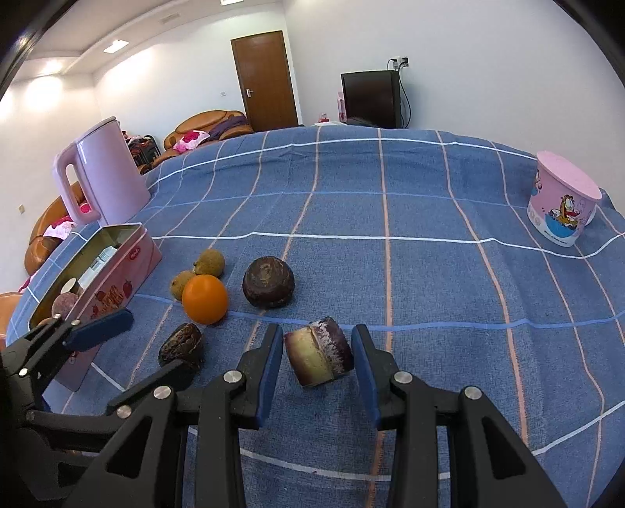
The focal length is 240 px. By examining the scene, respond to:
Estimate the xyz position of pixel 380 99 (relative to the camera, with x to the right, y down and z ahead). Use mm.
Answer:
(434, -1125, 1256)

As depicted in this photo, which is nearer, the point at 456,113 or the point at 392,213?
the point at 392,213

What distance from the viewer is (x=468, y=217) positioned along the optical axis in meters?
0.218

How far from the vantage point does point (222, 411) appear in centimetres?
5.9

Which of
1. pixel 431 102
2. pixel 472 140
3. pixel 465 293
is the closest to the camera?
pixel 465 293

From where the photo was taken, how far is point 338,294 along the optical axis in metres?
0.171

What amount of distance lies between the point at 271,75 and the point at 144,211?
13.686 feet

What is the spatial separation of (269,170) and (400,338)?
0.290 metres

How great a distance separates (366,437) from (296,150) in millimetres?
341

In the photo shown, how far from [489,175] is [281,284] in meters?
0.302

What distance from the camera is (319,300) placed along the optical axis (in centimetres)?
16.9

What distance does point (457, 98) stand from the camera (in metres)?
0.832

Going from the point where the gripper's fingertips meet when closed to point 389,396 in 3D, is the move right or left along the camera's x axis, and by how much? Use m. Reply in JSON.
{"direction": "right", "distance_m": 0.024}

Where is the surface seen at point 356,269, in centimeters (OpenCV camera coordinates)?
(3.3, 0.1, 18.6)

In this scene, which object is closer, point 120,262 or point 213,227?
point 120,262

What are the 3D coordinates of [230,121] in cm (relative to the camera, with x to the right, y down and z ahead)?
(-121.7, -211.8, 281.6)

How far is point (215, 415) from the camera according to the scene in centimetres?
5.7

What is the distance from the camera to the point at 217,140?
8.817 feet

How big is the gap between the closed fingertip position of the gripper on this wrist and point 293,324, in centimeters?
3.2

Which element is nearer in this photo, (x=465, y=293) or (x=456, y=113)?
(x=465, y=293)

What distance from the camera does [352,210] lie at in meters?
0.248

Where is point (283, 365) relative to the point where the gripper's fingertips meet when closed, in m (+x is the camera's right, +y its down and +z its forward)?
(-0.020, 0.022, 0.007)

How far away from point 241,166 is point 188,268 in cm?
20.4

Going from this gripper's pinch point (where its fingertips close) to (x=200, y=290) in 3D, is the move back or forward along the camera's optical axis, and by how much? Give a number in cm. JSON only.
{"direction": "forward", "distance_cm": 2.5}

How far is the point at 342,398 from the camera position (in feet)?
0.384

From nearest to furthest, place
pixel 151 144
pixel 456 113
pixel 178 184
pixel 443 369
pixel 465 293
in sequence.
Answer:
1. pixel 443 369
2. pixel 465 293
3. pixel 178 184
4. pixel 456 113
5. pixel 151 144

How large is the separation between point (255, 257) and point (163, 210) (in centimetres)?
25.6
